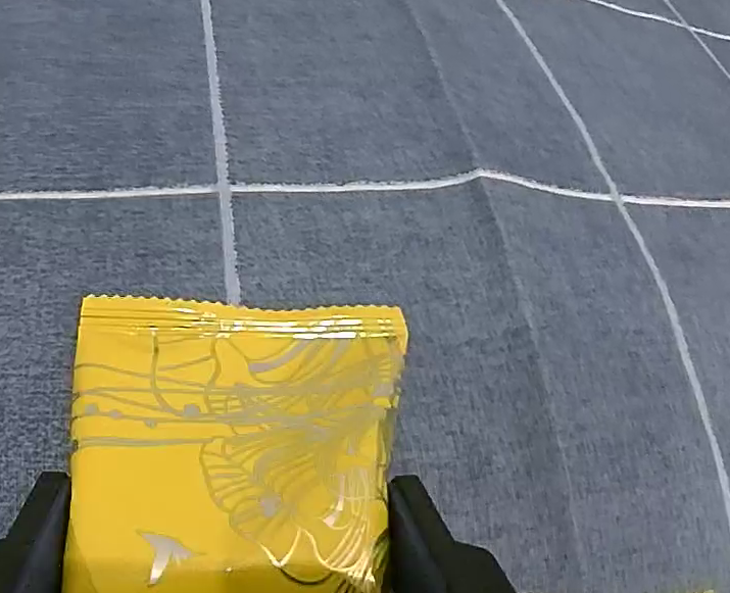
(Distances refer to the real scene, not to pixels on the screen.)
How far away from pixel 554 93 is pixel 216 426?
173 millimetres

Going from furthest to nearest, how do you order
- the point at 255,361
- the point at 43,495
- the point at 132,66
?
the point at 132,66
the point at 255,361
the point at 43,495

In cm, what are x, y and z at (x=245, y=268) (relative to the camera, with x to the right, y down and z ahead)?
(-2.9, -0.7, 15.0)

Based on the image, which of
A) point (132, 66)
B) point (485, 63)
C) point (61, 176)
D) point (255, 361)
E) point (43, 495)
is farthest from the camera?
point (485, 63)

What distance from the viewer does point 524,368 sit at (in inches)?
5.92

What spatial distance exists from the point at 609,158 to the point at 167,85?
0.147m

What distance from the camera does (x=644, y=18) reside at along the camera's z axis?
0.894 feet

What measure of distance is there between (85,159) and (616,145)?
174 mm

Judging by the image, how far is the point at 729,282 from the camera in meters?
0.184

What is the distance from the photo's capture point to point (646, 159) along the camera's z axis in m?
0.207

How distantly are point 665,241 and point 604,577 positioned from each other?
0.353ft

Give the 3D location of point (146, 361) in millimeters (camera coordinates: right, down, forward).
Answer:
(-44, 13, 121)

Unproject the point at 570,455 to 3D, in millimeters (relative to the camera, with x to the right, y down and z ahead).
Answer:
(50, 36, 141)

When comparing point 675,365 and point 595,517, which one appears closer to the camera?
point 595,517

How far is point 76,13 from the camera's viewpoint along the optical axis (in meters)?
0.196

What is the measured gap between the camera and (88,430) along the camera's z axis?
0.109 m

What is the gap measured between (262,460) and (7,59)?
6.48 inches

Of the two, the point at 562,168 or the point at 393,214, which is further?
the point at 562,168

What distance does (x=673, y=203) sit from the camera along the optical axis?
7.79 inches

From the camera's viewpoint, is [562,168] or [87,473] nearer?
[87,473]

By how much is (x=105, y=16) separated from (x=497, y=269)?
15.9 cm

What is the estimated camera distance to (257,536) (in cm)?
10.1

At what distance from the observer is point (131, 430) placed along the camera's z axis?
4.35 inches
